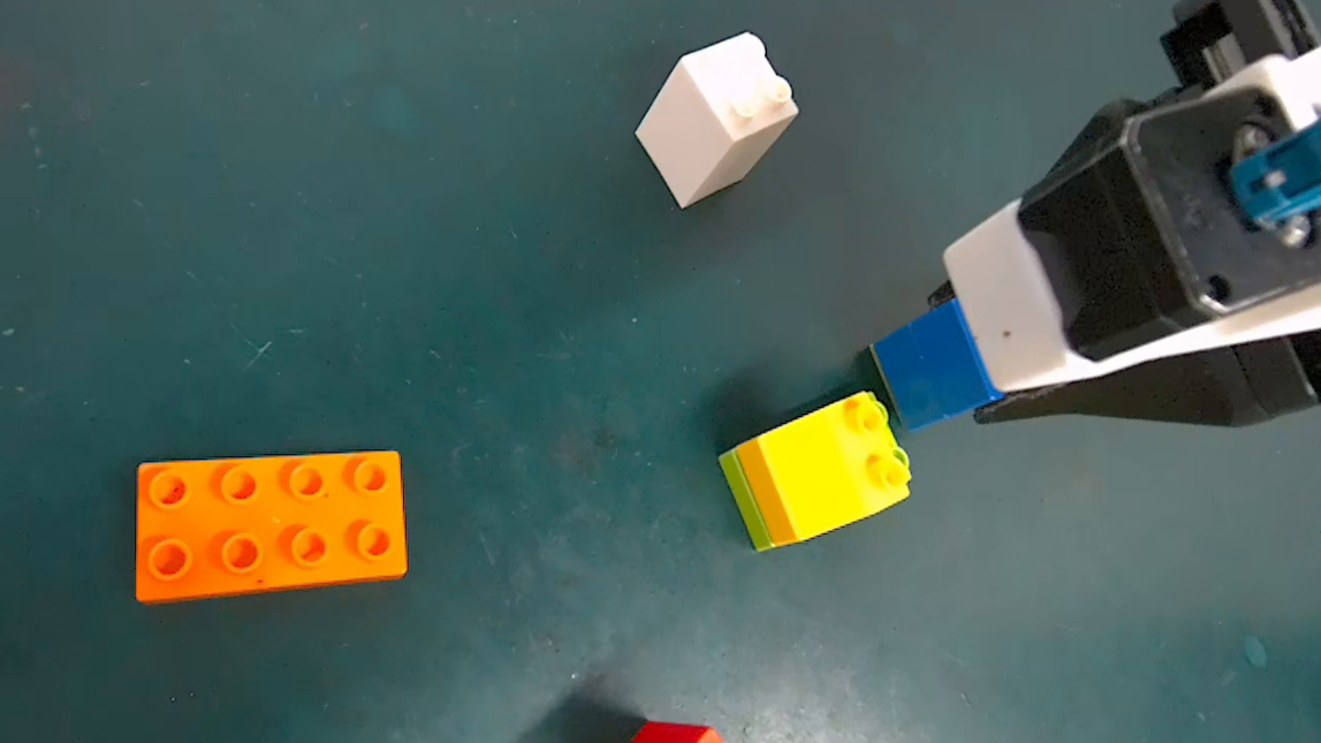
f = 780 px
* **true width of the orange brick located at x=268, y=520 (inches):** 1.2
